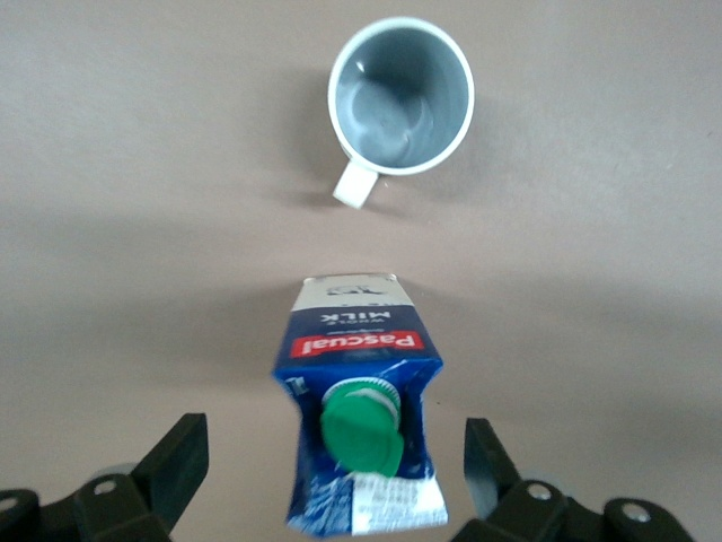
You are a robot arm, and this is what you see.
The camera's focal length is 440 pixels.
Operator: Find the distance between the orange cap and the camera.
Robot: There isn't an orange cap in this view.
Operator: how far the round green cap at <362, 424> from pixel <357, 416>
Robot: It's about 0.004 meters.
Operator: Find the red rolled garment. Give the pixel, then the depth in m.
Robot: I don't see the red rolled garment anywhere in the frame.
